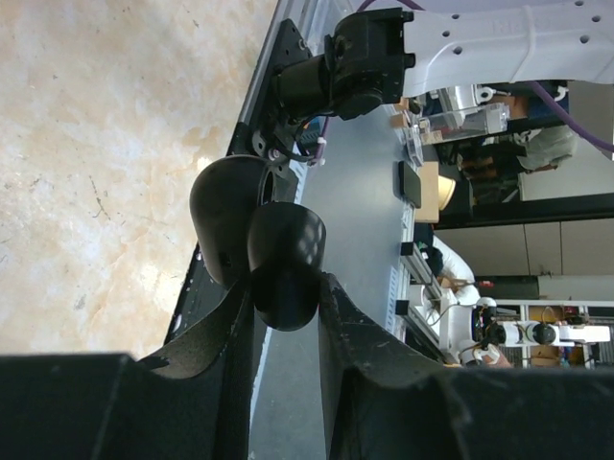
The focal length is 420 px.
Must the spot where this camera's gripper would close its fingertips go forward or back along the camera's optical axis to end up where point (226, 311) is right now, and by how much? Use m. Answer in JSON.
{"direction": "back", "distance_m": 0.042}

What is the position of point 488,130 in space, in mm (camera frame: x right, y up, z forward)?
(414, 226, 959)

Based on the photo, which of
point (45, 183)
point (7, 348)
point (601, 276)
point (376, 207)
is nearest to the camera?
point (7, 348)

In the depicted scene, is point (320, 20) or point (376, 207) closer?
point (320, 20)

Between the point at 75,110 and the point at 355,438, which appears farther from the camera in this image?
the point at 75,110

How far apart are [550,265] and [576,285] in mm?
275

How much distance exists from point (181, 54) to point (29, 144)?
0.163 meters

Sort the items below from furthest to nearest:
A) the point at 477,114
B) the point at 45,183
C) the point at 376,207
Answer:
the point at 477,114 > the point at 376,207 > the point at 45,183

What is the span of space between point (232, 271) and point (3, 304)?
0.167 meters

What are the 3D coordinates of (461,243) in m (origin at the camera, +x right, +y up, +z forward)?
(1.579, -0.142, 4.301)

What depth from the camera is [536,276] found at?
4275 millimetres

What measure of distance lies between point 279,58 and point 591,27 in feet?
0.969

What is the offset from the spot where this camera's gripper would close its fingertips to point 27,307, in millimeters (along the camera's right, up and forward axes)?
(-153, -25, 79)

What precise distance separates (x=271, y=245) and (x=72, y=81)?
0.741ft

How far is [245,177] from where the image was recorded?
0.123m

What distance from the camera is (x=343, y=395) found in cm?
8.3

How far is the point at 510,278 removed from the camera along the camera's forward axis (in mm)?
4384

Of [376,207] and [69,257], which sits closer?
[69,257]

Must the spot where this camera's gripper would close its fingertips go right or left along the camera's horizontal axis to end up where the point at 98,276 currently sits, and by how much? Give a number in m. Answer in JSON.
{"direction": "left", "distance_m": 0.132}

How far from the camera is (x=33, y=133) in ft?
0.777

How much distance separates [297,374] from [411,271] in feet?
1.565

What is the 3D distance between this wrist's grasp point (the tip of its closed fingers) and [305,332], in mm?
358

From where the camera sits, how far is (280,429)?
1.418 ft

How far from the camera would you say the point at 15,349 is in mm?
221

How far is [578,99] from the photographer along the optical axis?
3.308ft

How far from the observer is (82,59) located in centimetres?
26.8

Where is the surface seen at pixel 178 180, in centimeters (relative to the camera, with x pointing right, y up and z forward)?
(-10.6, 4.1, 33.9)
